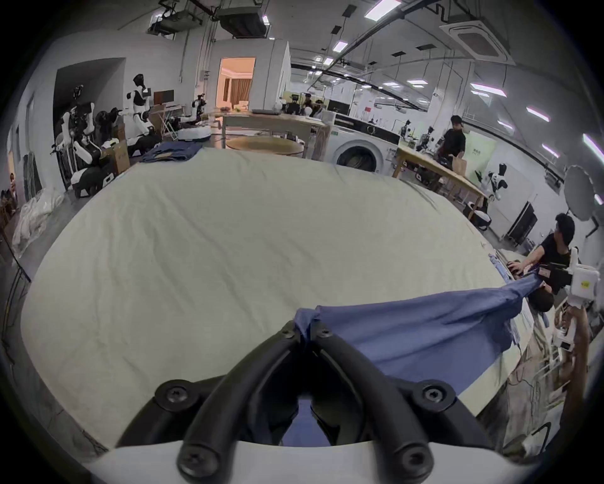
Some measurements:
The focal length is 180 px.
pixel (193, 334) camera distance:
20cm
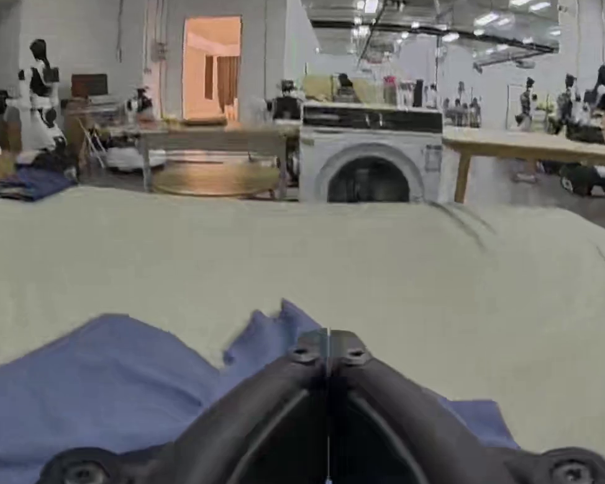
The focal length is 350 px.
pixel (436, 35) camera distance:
639cm
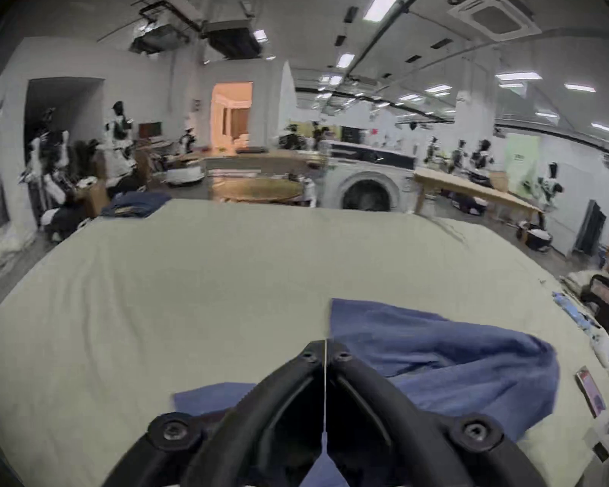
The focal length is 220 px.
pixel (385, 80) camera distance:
590cm
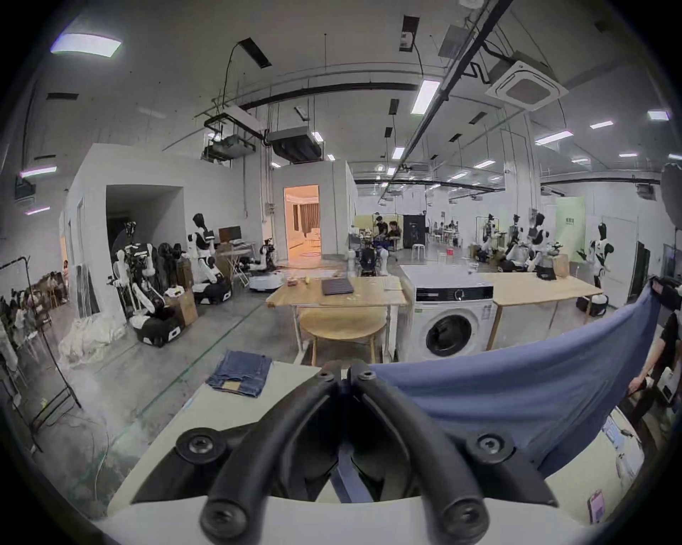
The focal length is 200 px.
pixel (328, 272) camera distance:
455cm
